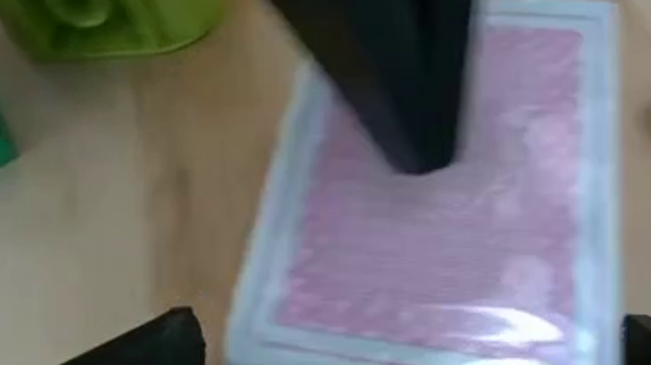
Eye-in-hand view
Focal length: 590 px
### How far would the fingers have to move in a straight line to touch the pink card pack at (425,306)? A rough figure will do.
1cm

